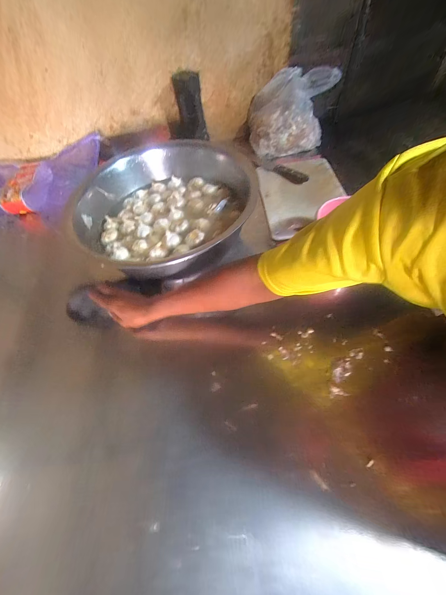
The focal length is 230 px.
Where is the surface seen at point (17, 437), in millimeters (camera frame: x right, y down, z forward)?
(-429, 291, 479)

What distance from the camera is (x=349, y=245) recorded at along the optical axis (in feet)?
0.80

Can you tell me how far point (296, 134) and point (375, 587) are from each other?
1.04 metres

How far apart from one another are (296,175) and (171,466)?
815mm

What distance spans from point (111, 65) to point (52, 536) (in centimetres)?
116.6

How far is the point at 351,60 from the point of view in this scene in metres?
0.76

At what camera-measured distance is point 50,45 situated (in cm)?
65.8

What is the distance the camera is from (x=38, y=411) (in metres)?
0.52

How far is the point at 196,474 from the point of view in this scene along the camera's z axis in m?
0.39

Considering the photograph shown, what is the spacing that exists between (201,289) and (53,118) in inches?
35.89

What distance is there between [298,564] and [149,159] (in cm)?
89.5

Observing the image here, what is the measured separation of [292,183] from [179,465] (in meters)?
0.78

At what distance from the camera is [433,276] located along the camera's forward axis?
8.45 inches

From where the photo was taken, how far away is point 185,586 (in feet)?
1.04

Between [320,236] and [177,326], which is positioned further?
[177,326]

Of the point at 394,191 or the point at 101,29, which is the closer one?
the point at 394,191

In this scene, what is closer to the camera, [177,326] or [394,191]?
[394,191]

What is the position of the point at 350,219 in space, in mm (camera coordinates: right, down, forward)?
(128, -79, 232)

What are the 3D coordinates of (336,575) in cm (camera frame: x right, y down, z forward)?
(15.2, 37.1, 30.7)

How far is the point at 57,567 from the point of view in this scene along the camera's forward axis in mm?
353

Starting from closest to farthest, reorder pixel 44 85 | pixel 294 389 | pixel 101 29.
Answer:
pixel 294 389 < pixel 101 29 < pixel 44 85

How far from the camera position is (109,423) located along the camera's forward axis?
0.46 meters

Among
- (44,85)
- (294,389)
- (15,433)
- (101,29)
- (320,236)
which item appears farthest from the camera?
(44,85)
